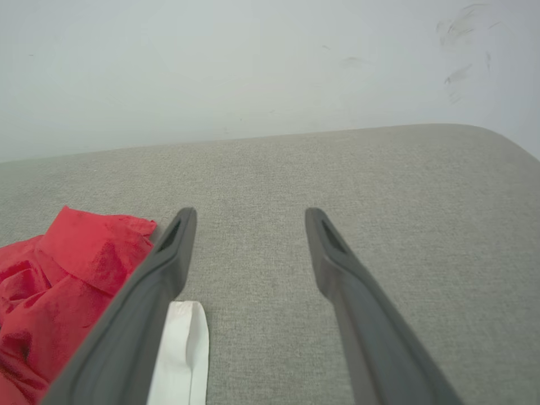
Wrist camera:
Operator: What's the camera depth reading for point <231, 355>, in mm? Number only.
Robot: 194
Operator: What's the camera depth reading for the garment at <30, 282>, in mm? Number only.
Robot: 216
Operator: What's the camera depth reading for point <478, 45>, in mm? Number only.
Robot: 508
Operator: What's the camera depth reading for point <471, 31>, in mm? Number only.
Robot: 495
